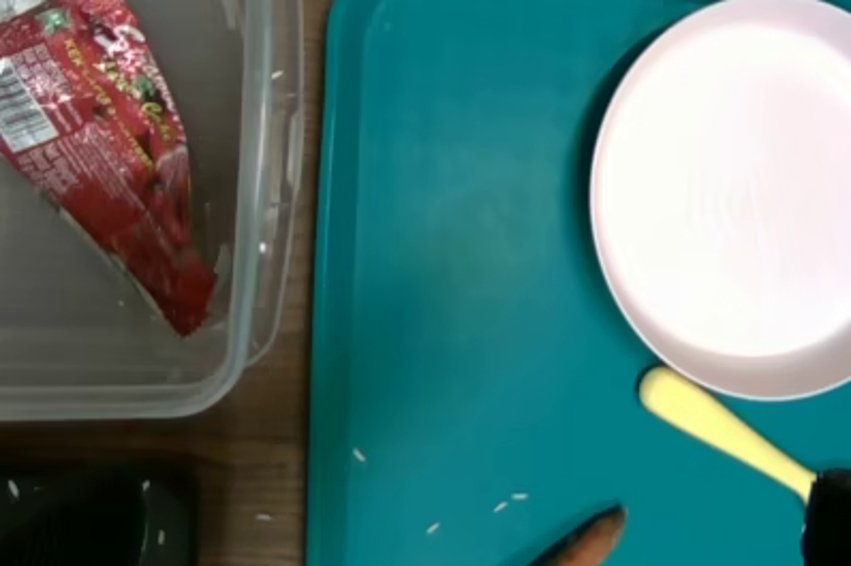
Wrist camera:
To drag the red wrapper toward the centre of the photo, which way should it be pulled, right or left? Right.
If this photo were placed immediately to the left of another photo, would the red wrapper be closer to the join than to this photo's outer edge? No.
